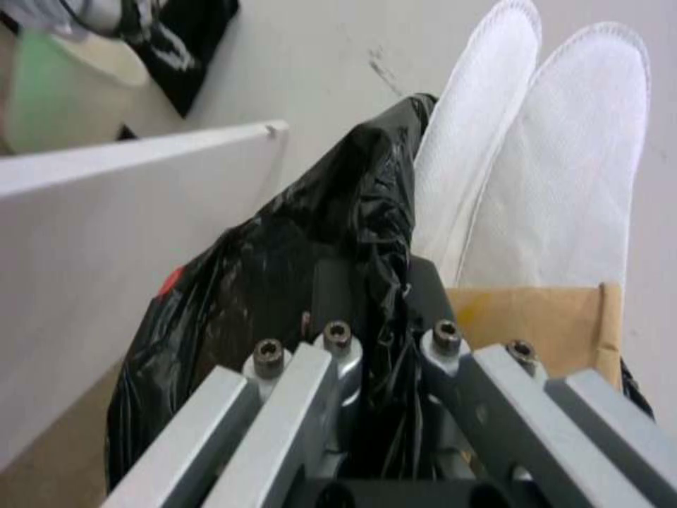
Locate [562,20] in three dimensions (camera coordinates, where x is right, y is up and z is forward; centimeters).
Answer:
(52.9, 41.0, 80.4)

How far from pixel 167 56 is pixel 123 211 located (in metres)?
0.686

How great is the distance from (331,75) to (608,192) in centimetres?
88.0

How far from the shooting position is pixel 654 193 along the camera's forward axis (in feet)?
2.828

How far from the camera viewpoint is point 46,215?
0.972 feet

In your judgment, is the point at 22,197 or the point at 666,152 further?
the point at 666,152

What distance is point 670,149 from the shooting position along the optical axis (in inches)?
33.04

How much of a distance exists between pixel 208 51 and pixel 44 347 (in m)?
0.744

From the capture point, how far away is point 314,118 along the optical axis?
99.2 centimetres

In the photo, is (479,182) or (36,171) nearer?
(479,182)

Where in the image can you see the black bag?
(282, 275)

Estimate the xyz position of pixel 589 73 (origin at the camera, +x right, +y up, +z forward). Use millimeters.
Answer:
(125, 67, 170)

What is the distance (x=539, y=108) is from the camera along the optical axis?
169 mm

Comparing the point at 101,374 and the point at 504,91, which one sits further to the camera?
the point at 101,374

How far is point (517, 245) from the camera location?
17.2 cm

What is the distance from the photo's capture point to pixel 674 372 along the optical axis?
1.026 metres

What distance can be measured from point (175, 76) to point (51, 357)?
2.377 feet

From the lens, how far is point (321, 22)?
934mm
